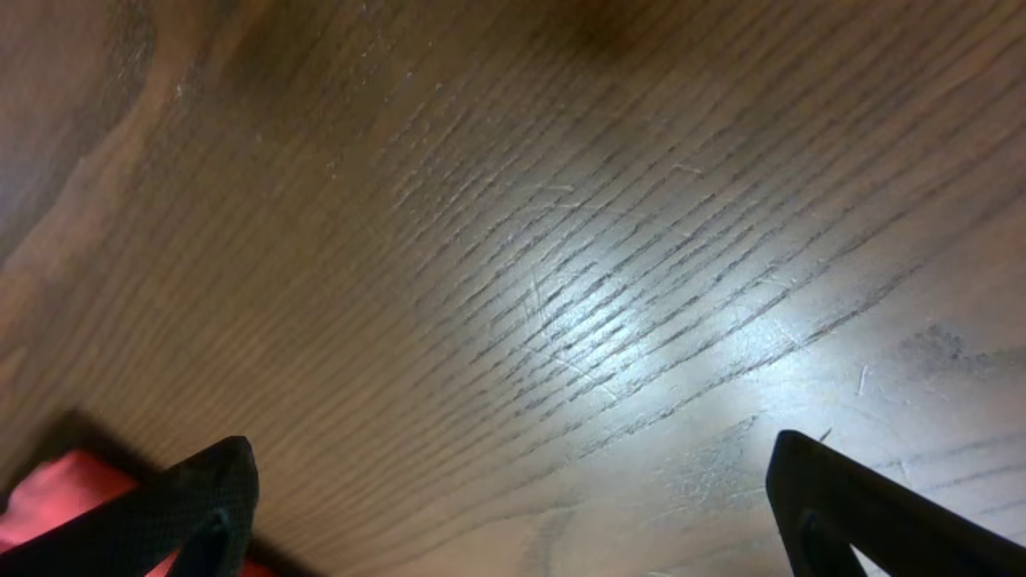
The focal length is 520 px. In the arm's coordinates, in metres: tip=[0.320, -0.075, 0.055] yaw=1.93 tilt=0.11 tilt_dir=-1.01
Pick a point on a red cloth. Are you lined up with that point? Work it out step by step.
Red cloth: pixel (72, 483)
Going straight down, the gripper lands at: (534, 305)
Offset right in the image ~ -0.186 m
Offset up in the image ~ -0.091 m
Image right, in the arm's axes = (cos(yaw), sin(yaw)) = (cos(1.93), sin(1.93)) = (-0.352, 0.936)
Image up, in the arm's axes = (-sin(yaw), cos(yaw)) = (-0.936, -0.352)
Move = offset right * image right + offset up * image up = -0.186 * (-0.352, 0.936) + (-0.091) * (-0.936, -0.352) = (0.151, -0.142) m
Target = tip + move = (0.320, -0.075) + (0.151, -0.142) = (0.471, -0.217) m
Distance to move = sqrt(0.151**2 + (-0.142)**2) = 0.207 m
Lined up (within 0.02 m)? 0.207 >= 0.02, so no
